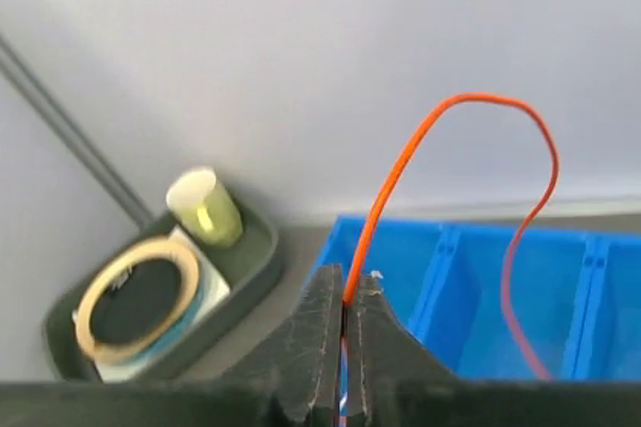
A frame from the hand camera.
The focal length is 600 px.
<question>Would turning the camera to the left make the pale green cup at pixel (198, 198) drift toward the edge of the frame?
[A] no
[B] yes</question>
<answer>[A]</answer>
<question>Does moving the bright blue bin at pixel (614, 308) to the image centre require decreasing its x-coordinate?
[A] no
[B] yes</question>
<answer>[B]</answer>
